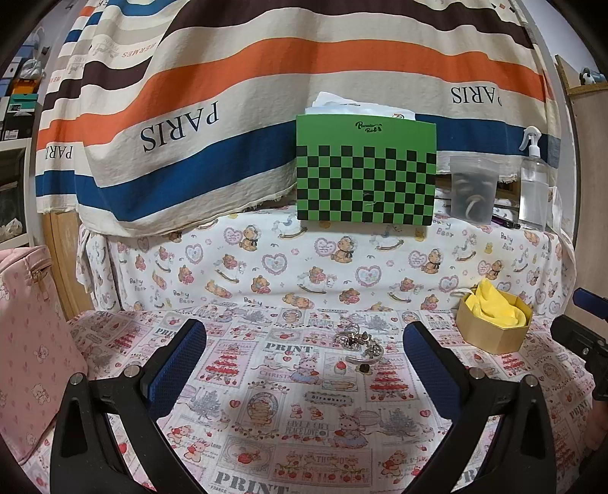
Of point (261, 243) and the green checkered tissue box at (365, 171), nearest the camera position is the green checkered tissue box at (365, 171).
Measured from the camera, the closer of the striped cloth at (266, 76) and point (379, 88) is the striped cloth at (266, 76).
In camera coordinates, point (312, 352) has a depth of 25 centimetres.
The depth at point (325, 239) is 31 centimetres.
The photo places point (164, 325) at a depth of 29 centimetres.
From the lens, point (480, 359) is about 20 centimetres away.
